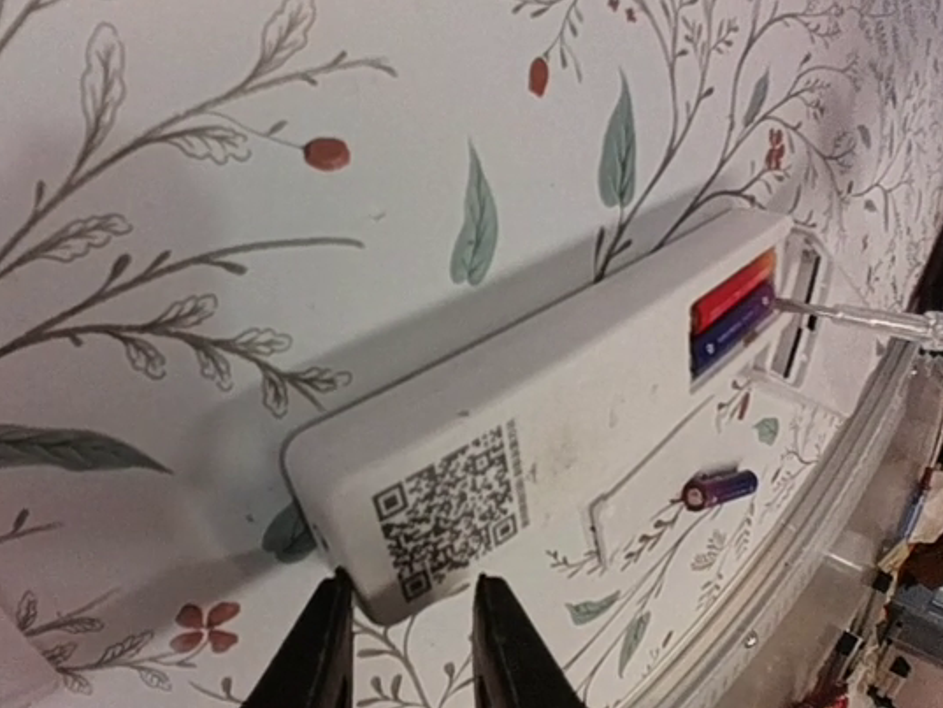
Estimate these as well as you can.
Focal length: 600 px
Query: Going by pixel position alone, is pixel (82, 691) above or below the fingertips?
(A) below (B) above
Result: (A) below
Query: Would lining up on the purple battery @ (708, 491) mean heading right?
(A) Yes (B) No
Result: (A) Yes
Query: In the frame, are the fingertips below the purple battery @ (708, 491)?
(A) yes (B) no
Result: (A) yes
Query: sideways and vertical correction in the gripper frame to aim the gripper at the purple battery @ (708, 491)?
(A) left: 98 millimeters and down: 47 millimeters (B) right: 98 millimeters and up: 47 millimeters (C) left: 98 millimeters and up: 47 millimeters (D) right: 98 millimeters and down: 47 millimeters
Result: (D) right: 98 millimeters and down: 47 millimeters
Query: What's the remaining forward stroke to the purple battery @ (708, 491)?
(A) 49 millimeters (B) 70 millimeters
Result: (B) 70 millimeters
